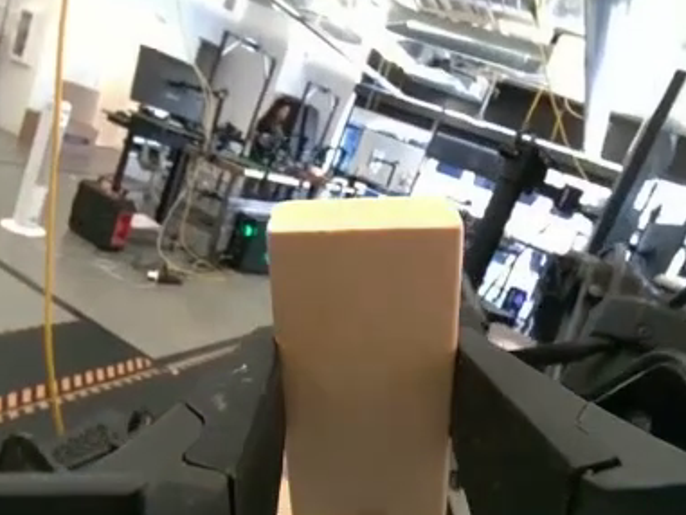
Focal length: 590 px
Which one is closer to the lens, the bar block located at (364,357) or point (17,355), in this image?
the bar block located at (364,357)
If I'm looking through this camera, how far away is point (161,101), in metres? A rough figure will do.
4.27 metres
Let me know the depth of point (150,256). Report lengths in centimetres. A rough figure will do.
418 centimetres
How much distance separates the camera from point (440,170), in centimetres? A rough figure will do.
520 centimetres
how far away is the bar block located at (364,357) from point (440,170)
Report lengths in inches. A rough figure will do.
206 inches
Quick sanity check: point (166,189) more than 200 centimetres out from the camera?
yes
